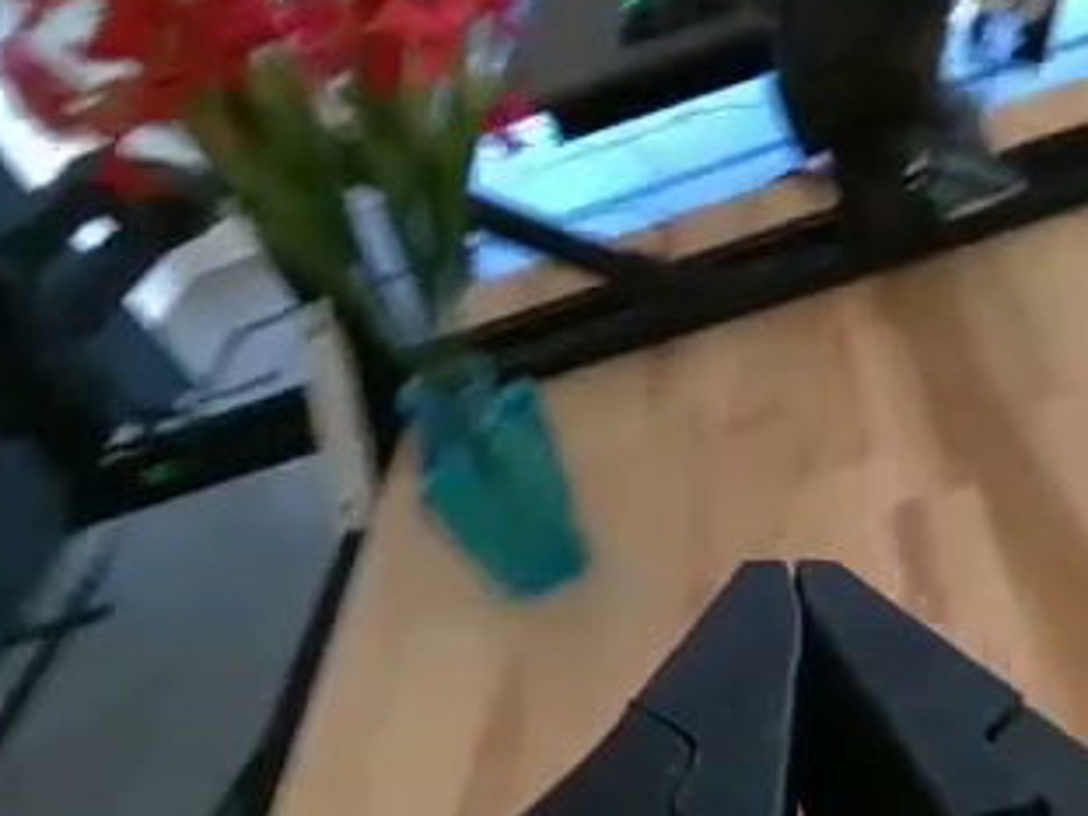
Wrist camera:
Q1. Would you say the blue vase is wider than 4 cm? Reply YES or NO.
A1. YES

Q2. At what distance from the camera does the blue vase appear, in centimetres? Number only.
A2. 54.4

